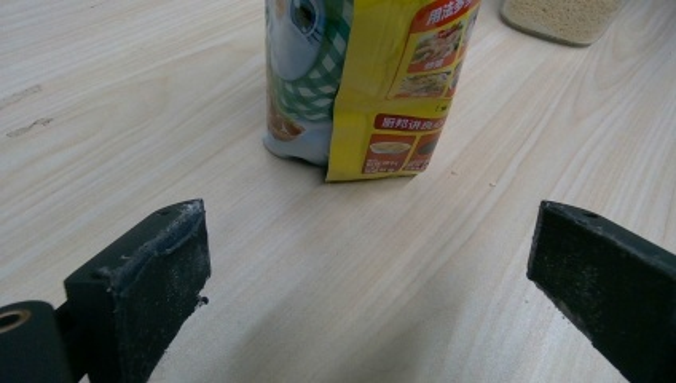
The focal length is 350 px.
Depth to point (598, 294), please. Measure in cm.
about 7.1 cm
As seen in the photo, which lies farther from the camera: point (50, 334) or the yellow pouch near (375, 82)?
the yellow pouch near (375, 82)
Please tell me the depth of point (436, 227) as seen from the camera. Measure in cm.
about 15.1 cm
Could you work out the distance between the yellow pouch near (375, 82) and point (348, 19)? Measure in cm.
about 2.2 cm
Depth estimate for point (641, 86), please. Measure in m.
about 0.222 m
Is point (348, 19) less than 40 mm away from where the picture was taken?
no
